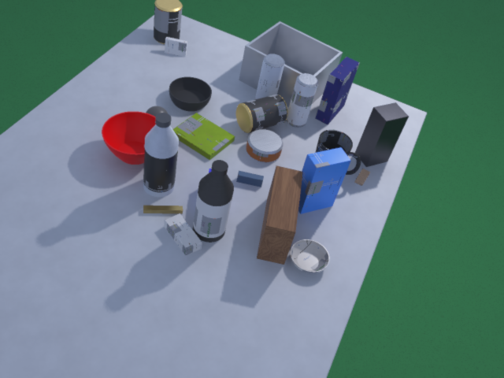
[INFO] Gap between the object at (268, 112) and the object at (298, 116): 0.6 inches
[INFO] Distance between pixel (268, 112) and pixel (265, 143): 3.4 inches
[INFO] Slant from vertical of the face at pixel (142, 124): 27°
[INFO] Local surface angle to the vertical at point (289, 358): 90°
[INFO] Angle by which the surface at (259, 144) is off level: 1°
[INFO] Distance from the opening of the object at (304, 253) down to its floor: 0.8 inches
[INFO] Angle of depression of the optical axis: 46°
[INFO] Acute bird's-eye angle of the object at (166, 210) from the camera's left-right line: 7°
